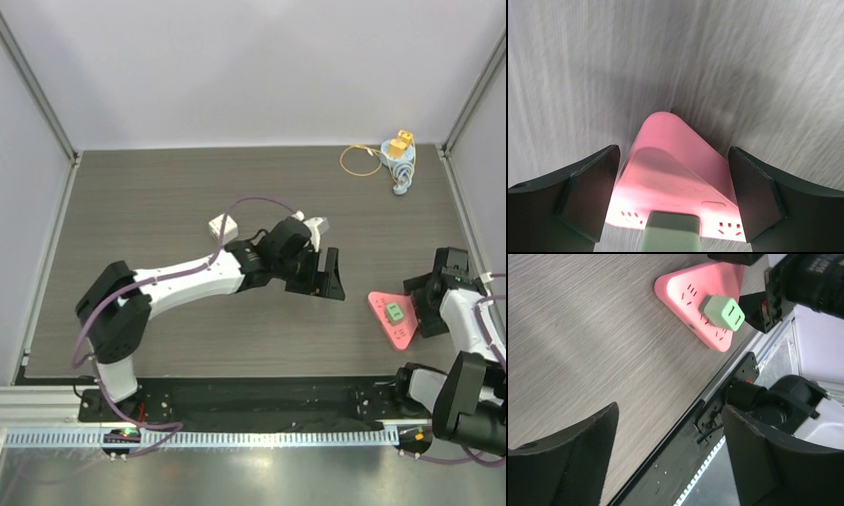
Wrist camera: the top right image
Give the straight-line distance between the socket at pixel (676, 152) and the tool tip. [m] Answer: Roughly 0.028 metres
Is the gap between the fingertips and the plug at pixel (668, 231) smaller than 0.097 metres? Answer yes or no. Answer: Yes
